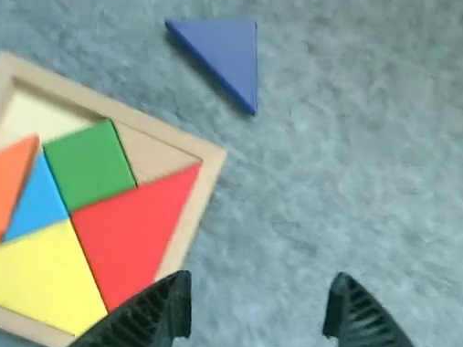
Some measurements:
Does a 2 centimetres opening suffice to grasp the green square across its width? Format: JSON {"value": false}
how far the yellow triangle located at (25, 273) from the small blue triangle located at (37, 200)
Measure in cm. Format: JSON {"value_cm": 3.5}
